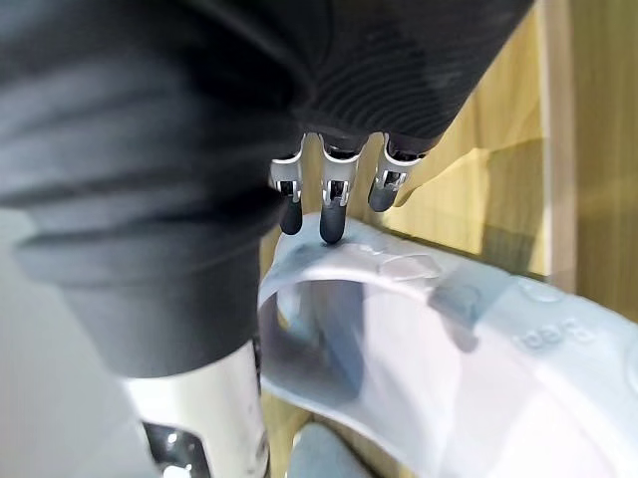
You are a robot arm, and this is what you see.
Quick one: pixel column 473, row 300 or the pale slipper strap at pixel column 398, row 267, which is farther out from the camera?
pale slipper strap at pixel column 398, row 267
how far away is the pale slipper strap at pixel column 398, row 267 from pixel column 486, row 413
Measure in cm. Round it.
6
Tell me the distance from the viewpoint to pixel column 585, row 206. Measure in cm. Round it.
12
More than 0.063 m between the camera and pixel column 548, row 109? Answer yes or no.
Yes
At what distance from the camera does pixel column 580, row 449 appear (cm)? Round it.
10
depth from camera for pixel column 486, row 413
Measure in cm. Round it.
11
